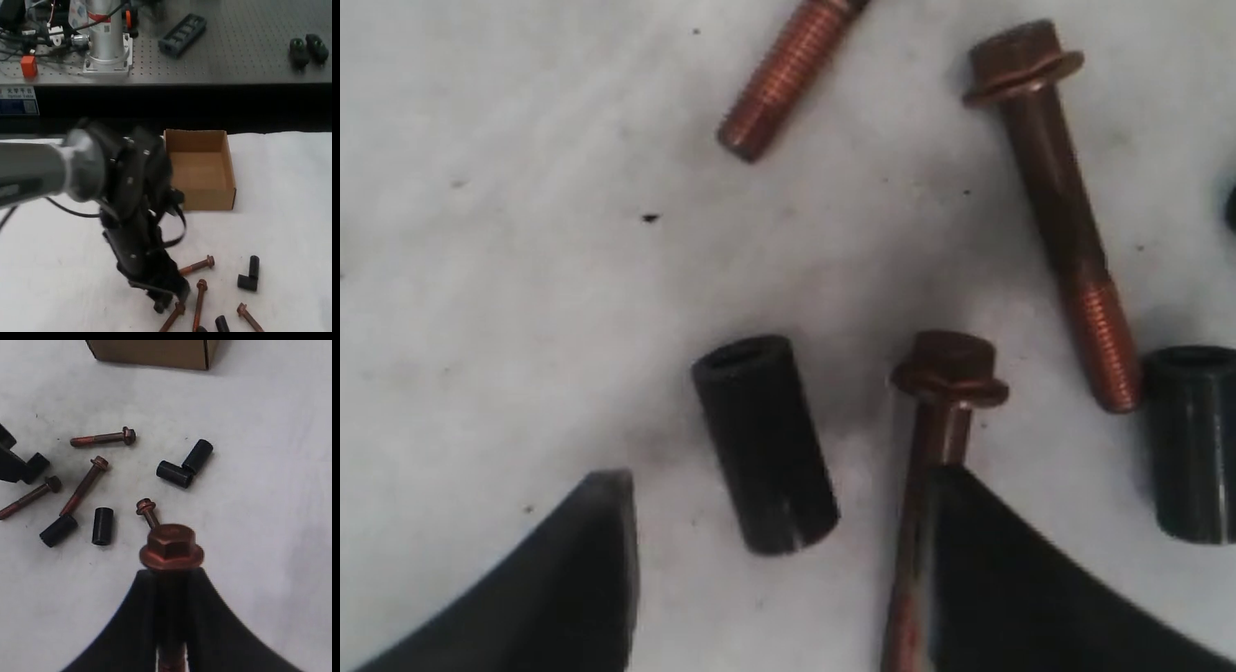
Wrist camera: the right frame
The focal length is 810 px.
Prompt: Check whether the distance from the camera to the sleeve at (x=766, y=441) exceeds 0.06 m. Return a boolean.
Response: True

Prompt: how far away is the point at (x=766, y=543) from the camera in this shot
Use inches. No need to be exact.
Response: 5 in

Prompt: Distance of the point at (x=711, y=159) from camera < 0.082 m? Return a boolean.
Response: False

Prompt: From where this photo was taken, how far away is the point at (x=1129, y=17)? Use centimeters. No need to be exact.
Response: 15 cm

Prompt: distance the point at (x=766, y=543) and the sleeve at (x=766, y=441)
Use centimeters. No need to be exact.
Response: 2 cm

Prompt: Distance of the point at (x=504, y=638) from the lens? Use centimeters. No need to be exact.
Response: 7 cm

